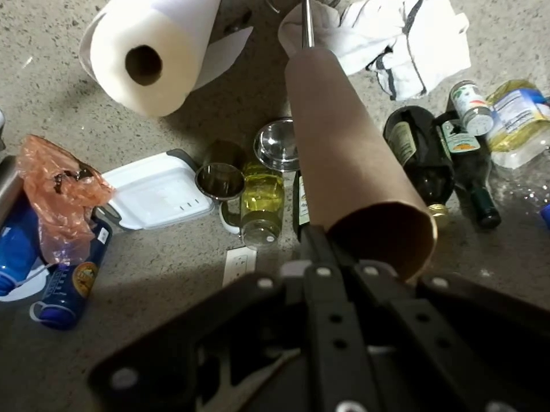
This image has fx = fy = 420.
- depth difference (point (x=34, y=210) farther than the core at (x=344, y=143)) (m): 0.72
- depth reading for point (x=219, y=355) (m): 0.10
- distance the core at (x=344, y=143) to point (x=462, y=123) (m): 0.63
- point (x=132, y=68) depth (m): 0.45
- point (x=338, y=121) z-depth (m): 0.20
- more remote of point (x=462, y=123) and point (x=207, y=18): point (x=462, y=123)
